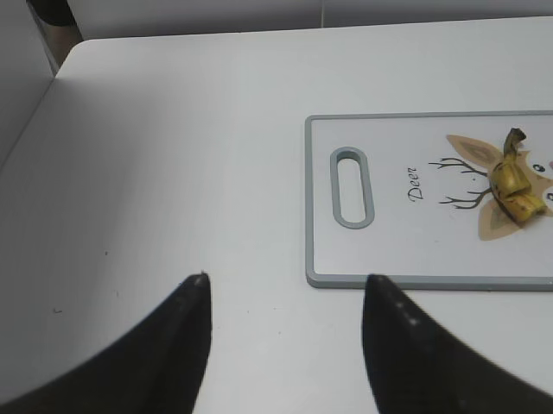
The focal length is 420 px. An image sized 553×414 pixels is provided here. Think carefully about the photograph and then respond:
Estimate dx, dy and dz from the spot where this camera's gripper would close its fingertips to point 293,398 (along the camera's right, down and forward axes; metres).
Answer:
(0.008, 0.120, 0.198)

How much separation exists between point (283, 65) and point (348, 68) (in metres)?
0.090

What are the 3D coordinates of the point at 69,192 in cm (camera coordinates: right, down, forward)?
(-22.6, -0.1, 46.1)

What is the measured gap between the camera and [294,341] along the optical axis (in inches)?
13.59

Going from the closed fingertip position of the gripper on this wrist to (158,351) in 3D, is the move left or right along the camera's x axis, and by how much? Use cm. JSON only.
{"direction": "left", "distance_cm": 2.5}

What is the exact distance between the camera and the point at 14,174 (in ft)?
1.585

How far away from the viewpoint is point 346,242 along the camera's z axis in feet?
1.309

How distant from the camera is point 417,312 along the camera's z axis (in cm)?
9.5

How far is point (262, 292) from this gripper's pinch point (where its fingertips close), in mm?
261

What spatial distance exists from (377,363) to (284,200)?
337 mm

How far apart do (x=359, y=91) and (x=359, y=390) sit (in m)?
0.365

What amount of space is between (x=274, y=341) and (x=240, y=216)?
13.2 cm

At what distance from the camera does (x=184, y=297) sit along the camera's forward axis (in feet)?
0.330

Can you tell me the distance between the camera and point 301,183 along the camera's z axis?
0.454m

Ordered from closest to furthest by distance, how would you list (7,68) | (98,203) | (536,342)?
1. (536,342)
2. (98,203)
3. (7,68)

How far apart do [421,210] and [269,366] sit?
207 millimetres

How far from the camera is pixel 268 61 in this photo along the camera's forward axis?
60.5 cm

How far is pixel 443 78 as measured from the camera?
1.835 feet

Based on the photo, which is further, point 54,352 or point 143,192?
point 143,192

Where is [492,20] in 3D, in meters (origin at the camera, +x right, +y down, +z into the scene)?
(0.322, -0.263, 0.648)

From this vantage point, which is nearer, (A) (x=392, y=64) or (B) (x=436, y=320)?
(B) (x=436, y=320)

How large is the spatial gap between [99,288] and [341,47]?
17.99 inches

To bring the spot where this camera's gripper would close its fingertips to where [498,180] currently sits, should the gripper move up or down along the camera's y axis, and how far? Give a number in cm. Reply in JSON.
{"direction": "up", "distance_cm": 4.5}

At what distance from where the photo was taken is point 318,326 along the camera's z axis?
1.156 feet

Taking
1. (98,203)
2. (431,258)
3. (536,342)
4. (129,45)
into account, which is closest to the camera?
(536,342)

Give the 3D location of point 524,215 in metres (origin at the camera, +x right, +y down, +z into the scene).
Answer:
(0.220, 0.019, 0.385)

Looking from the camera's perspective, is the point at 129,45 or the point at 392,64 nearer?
the point at 392,64
